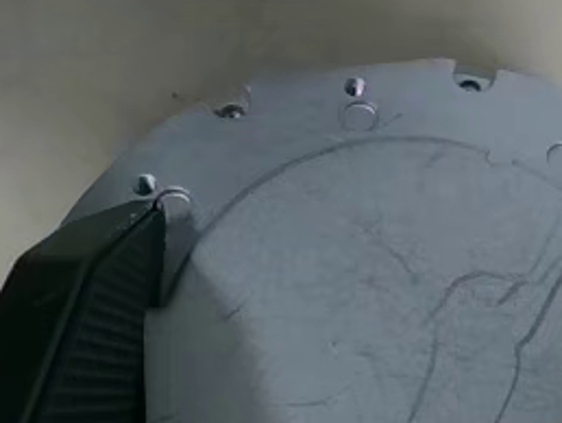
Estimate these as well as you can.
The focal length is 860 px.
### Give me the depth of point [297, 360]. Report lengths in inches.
3.5 in

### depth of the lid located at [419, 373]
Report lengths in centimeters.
8.9 cm

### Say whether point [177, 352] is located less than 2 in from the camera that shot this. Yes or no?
No

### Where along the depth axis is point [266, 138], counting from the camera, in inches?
4.2 in

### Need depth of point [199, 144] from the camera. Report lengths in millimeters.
108 mm

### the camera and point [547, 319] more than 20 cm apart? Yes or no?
No

